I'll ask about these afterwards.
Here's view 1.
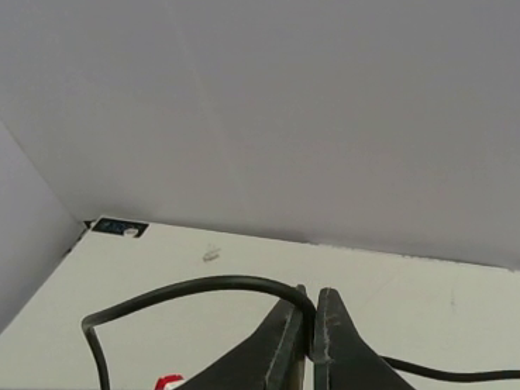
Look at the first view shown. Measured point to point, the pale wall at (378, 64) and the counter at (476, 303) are 13 inches apart.
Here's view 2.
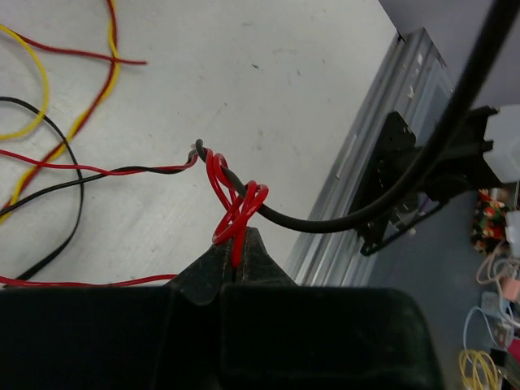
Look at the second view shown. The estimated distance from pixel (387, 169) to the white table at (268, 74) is 8 inches.
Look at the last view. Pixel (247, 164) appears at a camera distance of 13 inches.
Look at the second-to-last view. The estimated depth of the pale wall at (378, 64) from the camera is 23 inches.
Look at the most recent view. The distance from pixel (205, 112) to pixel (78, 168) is 5 inches.
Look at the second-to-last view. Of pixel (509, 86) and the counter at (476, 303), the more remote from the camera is the counter at (476, 303).
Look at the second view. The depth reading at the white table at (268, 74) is 14 inches.
